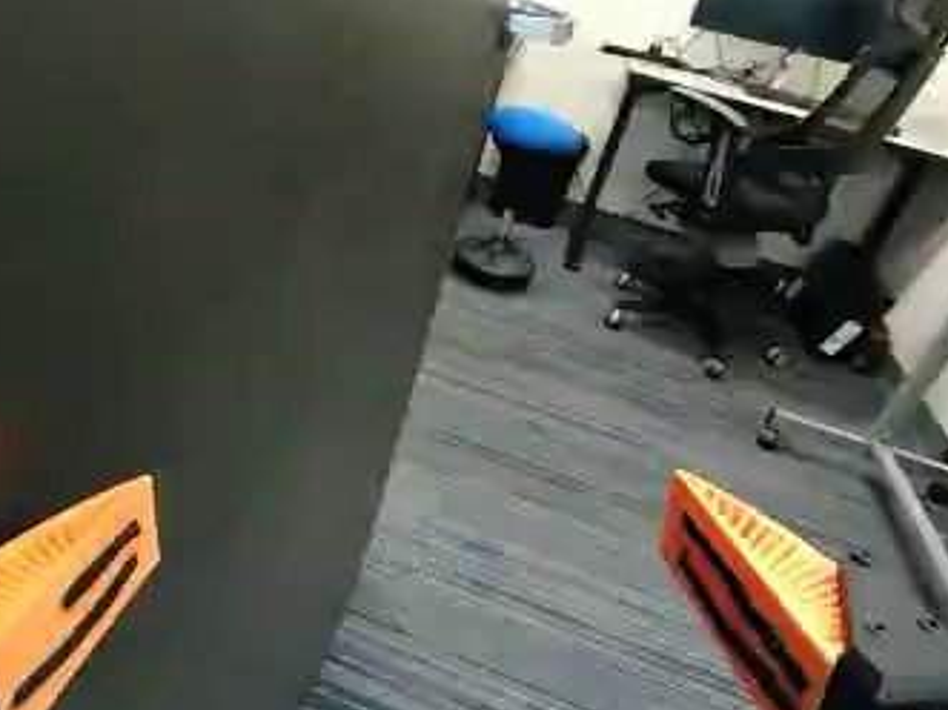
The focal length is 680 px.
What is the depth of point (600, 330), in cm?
235.8
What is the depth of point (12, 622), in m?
0.126
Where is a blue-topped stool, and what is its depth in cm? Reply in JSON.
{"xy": [542, 150], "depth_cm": 216.9}
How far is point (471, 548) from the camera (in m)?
1.398
